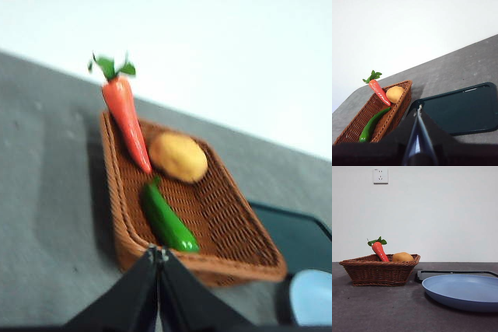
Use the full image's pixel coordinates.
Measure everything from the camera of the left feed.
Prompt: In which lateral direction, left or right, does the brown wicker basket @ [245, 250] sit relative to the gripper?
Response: Compared with the jaws, the brown wicker basket @ [245, 250] is off to the right.

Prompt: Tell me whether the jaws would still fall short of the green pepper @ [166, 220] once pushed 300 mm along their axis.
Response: No

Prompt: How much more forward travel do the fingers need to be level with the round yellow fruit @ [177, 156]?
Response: To be level with the round yellow fruit @ [177, 156], the gripper must still advance 37.0 cm.

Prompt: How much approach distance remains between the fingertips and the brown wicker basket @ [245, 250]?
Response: The remaining forward travel before the fingers are even with the brown wicker basket @ [245, 250] is 24.8 cm.

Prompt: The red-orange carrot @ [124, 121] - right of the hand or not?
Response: No

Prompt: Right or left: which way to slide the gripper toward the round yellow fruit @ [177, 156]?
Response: In this image, the round yellow fruit @ [177, 156] sits on the gripper's right.

